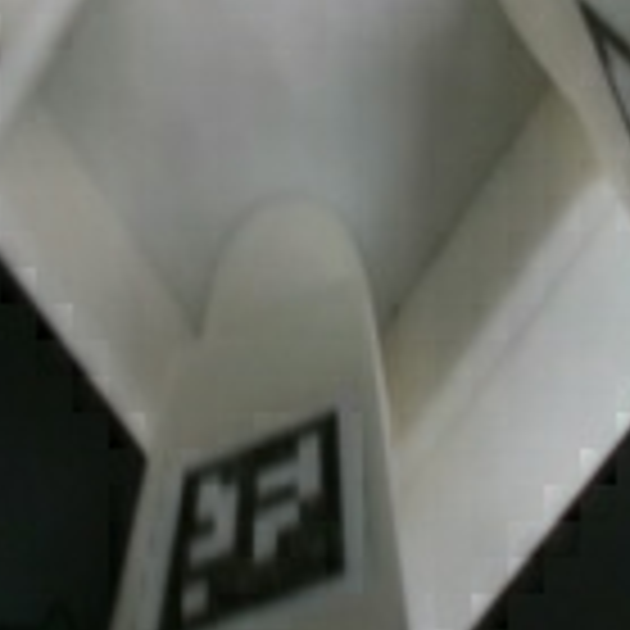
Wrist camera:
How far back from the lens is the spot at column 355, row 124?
Close to 0.134 metres.

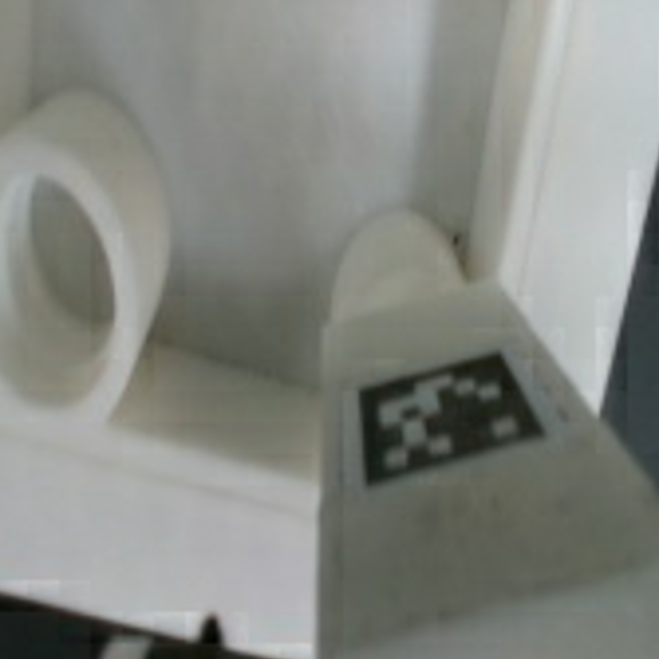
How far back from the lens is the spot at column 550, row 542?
Close to 0.053 metres.

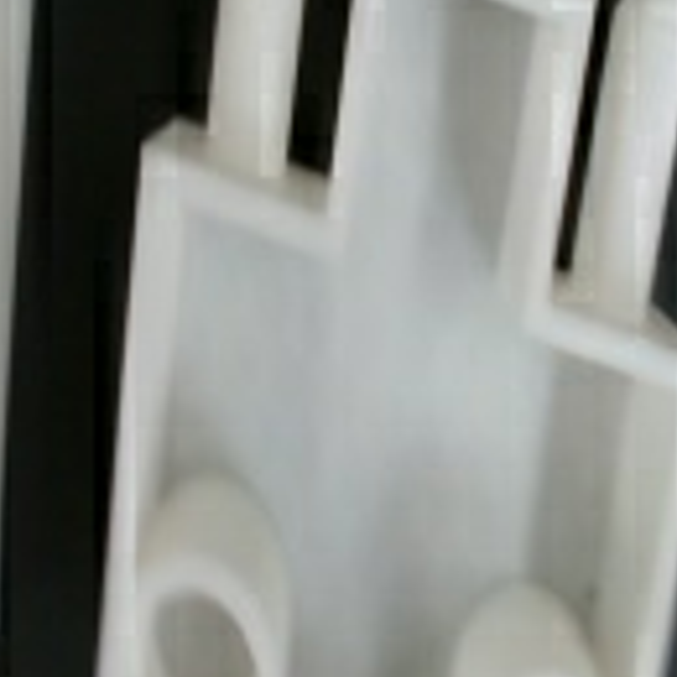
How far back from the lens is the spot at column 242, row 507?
Close to 0.168 metres.

